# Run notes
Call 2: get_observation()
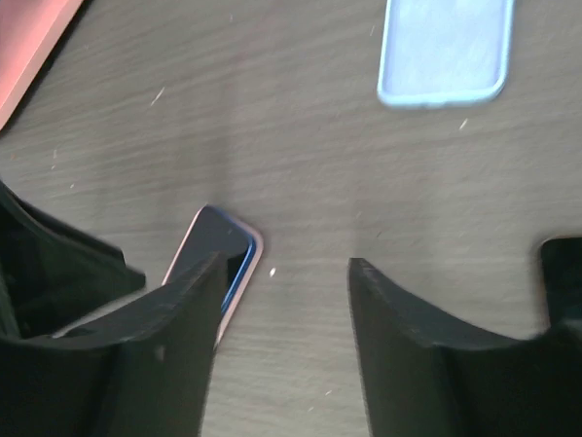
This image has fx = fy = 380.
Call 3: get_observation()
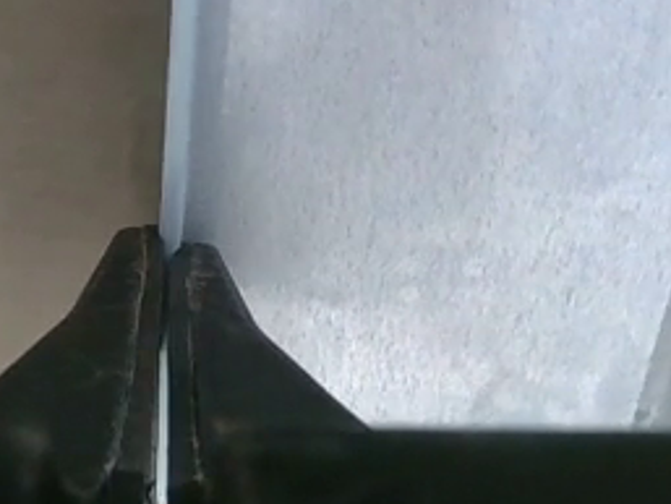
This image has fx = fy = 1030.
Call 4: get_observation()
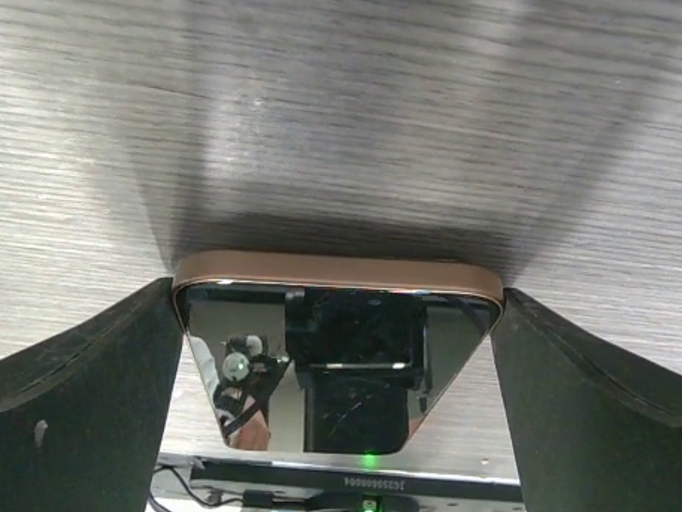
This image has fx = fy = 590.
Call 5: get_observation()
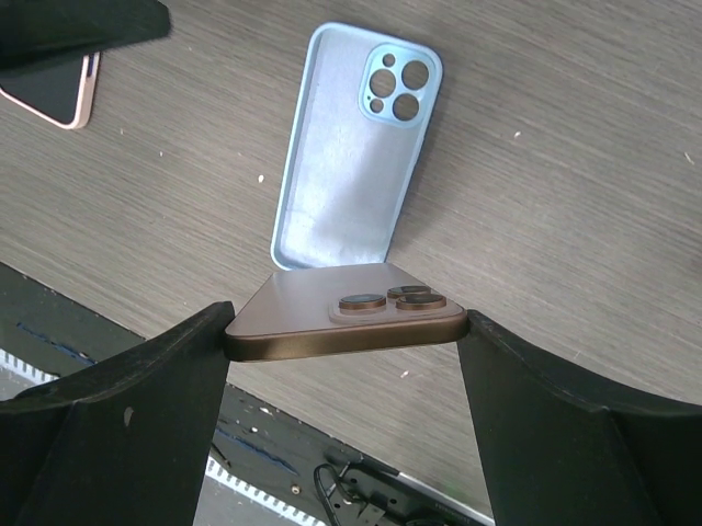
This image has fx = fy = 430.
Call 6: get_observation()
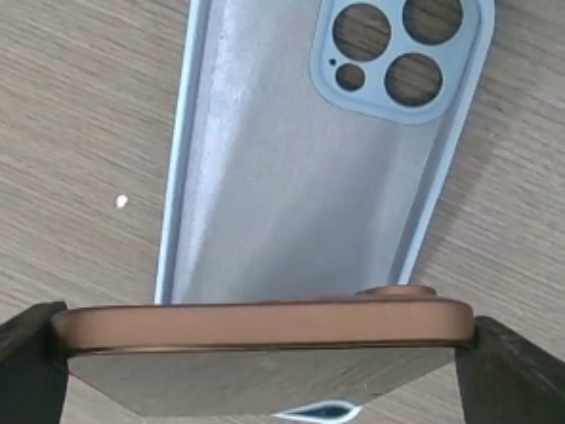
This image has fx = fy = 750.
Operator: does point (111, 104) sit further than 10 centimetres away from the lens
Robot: yes
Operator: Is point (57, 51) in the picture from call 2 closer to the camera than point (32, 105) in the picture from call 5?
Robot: no
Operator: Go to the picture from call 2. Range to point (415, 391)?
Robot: 6.3 centimetres
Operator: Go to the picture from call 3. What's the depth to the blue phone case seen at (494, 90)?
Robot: 15.0 centimetres
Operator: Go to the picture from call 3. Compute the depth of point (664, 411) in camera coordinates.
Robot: 18.3 centimetres
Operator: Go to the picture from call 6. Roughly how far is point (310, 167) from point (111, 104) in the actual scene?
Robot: 6.7 centimetres
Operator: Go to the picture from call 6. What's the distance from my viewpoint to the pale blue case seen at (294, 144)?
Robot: 23.5 centimetres
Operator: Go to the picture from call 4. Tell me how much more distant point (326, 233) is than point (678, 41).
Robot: 4.7 centimetres
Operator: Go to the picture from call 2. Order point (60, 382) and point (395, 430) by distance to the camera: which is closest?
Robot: point (60, 382)
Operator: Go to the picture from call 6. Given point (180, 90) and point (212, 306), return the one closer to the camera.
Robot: point (212, 306)
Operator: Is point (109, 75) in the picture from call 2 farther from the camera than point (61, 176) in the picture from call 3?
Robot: yes
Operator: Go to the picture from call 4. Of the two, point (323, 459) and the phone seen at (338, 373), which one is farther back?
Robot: point (323, 459)
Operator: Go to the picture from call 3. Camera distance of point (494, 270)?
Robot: 16.5 centimetres
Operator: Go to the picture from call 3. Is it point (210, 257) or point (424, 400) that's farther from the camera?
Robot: point (424, 400)
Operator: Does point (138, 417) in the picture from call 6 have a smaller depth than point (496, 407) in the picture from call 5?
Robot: no
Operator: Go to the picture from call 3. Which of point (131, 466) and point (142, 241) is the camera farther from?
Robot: point (142, 241)
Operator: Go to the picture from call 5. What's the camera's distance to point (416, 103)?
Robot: 26.4 centimetres
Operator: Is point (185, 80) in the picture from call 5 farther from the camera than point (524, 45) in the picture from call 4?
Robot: yes
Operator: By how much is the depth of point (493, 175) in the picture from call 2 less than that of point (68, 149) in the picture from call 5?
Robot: 10.0 centimetres
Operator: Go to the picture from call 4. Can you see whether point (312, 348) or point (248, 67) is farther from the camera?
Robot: point (312, 348)
